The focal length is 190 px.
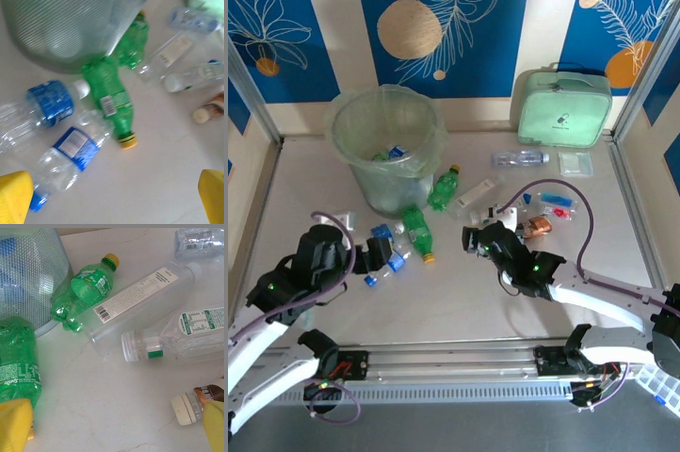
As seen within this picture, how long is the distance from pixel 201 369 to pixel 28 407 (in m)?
0.223

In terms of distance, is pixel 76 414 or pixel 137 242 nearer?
pixel 76 414

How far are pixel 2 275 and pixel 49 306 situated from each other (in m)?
0.087

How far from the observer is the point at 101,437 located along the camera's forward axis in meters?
0.233

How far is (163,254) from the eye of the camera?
1.270 feet

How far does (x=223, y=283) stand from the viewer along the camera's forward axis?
316 mm

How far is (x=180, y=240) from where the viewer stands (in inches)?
13.11

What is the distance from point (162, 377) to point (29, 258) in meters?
0.233

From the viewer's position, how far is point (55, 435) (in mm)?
246

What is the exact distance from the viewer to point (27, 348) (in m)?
0.269

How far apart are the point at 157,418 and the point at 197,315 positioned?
132 mm

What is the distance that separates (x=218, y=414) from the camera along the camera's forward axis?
8.0 cm

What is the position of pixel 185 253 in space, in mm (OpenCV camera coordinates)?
(132, -156, 342)

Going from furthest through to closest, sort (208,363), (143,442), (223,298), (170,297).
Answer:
(223,298), (170,297), (208,363), (143,442)

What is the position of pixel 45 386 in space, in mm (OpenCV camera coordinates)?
(-99, 69, 286)

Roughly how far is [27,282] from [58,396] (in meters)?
0.164

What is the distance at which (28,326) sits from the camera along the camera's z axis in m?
0.297

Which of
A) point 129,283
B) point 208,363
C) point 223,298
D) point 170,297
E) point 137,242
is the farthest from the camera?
point 137,242

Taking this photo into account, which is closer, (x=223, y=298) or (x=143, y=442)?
(x=143, y=442)

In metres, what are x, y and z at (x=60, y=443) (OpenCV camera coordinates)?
(-0.065, 0.129, 0.239)

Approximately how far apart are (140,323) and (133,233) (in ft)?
0.933

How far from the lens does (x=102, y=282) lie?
12.27 inches
